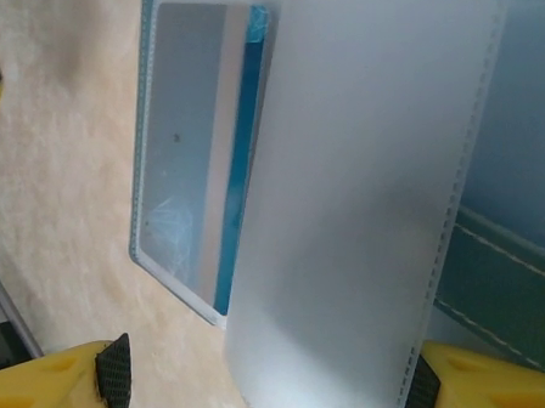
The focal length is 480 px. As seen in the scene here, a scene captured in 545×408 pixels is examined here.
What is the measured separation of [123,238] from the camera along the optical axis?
209mm

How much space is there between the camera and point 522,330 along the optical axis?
0.080 metres

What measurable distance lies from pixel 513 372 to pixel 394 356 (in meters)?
0.019

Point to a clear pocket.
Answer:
(156, 251)

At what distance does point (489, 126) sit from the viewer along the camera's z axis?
0.080 m

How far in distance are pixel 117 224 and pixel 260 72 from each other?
0.122 meters

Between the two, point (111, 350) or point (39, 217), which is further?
point (39, 217)

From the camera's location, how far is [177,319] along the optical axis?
18.2 cm

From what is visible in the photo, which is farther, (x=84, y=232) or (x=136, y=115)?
(x=84, y=232)

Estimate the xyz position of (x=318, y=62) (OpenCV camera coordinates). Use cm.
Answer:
(0.9, -2.7, 9.2)

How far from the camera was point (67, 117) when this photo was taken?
244 millimetres

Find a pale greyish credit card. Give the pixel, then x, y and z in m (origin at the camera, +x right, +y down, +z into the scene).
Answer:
(189,148), at (-0.025, -0.017, 0.145)

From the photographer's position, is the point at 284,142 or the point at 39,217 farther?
the point at 39,217

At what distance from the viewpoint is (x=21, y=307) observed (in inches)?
13.67

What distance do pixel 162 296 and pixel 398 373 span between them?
122 millimetres

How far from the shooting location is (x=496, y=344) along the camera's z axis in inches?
3.31

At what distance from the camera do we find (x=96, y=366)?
0.082 meters

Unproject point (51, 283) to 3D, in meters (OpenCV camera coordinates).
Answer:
(-0.135, 0.049, 0.289)
